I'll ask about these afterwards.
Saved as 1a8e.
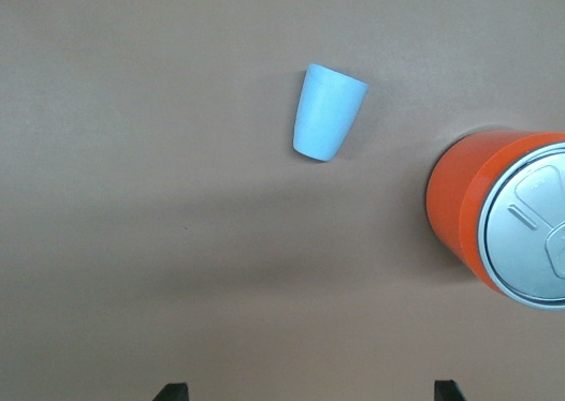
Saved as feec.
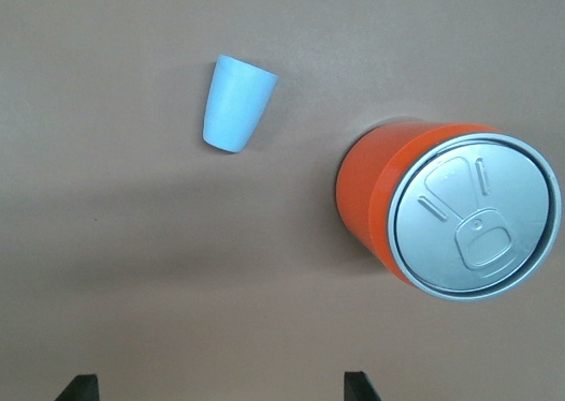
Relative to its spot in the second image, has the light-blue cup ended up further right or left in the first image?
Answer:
Right
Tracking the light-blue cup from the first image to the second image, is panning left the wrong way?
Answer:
No
